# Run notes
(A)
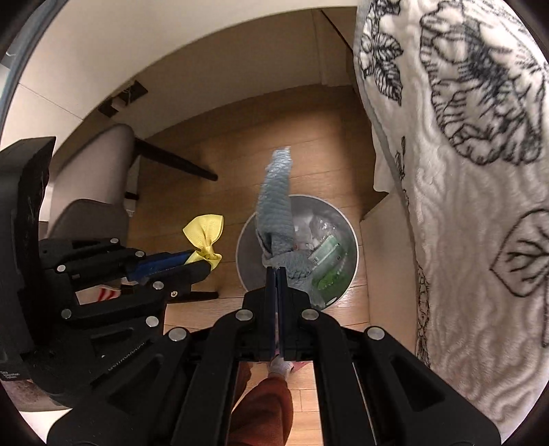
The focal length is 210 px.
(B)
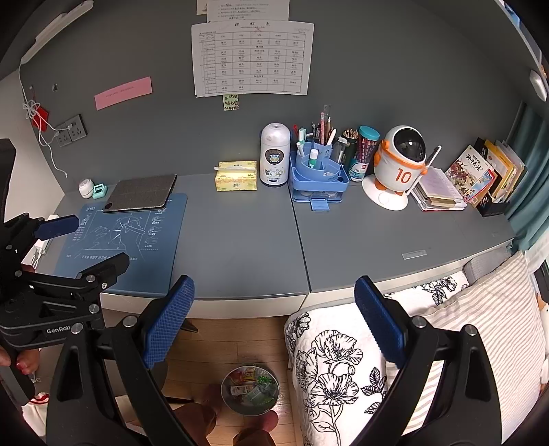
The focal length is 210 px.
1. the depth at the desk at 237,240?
It's about 50.1 cm away.
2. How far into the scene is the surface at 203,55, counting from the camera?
The camera is 37.4 cm from the surface at 203,55.
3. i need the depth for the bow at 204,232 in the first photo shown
Somewhere near 16.0 cm.
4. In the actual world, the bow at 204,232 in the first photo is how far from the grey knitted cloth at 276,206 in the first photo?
They're about 6.1 cm apart.
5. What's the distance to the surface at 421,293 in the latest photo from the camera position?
Somewhere near 51.1 cm.
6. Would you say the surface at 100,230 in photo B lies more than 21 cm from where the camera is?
yes
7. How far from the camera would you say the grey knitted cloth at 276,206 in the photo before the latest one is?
14.6 cm, roughly.
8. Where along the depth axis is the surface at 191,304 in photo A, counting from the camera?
Looks like 71.2 cm.
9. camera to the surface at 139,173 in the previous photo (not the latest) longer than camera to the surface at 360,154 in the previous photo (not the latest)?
yes
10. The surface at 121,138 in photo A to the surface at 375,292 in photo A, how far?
That's roughly 69.8 cm.
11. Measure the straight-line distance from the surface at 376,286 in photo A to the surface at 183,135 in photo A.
It's about 95.0 cm.
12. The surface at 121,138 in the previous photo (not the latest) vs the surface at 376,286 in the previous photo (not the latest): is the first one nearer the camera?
yes
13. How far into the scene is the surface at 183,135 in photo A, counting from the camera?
Its depth is about 84.4 cm.
